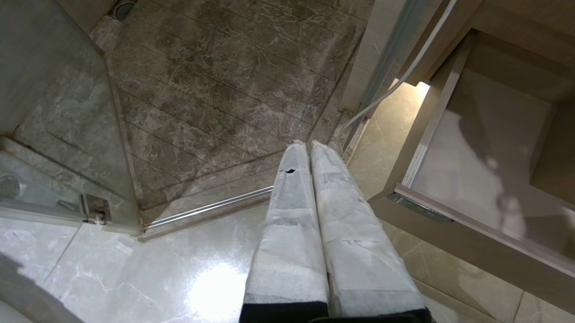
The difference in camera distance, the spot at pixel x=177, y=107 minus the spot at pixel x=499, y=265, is 14.8 inches.
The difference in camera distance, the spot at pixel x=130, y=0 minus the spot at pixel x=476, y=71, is 12.3 inches.
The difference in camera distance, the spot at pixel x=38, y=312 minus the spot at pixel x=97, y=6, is -7.9 inches.
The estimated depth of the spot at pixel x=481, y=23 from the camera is 25.1 inches.
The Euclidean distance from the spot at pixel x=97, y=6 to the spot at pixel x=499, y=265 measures 49.5 inches.
